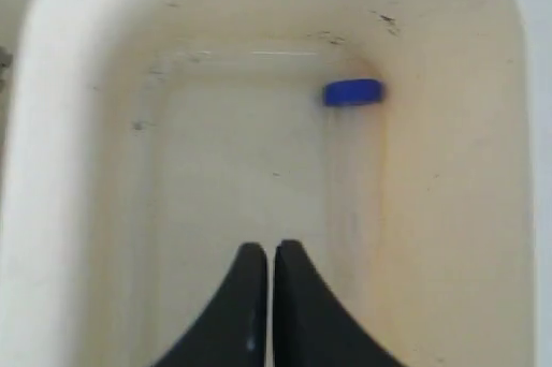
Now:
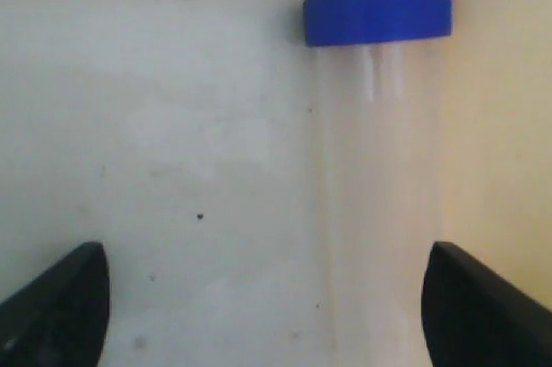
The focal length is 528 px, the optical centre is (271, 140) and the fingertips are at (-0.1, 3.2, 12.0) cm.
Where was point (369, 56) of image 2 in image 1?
[347, 110]
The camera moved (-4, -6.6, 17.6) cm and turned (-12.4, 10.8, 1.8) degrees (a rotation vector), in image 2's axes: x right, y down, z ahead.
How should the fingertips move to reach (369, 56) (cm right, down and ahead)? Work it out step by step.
Match in image 1: (347, 110)
Lens distortion: small
With the camera's turn undone = (347, 110) rotated by (12.4, -10.8, -1.8) degrees = (245, -8)
Disparity in x = 245 - 369 = -124 px
Pixels from centre = 245 - 271 = -26 px
Depth = (focal length · move right - pixels from centre · move ahead) / disparity = (528 · (-4) - (-26) · 17.6) / (-124) = (-2112 - (-457.6)) / (-124) = -1654.4 / (-124) = 13.3 cm
Right of the camera = (x - centre x) · depth / focal length = (369 - 271) · 13.3 / 528 = 2.5 cm
Down from the camera = (y - centre y) · depth / focal length = (56 - 140) · 13.3 / 528 = -2.1 cm
Offset = (right, down, depth) - fingertips = (2.5, -2.1, 13.3) - (-0.1, 3.2, 12.0) = (2.6, -5.3, 1.3) cm
Between the fingers? no
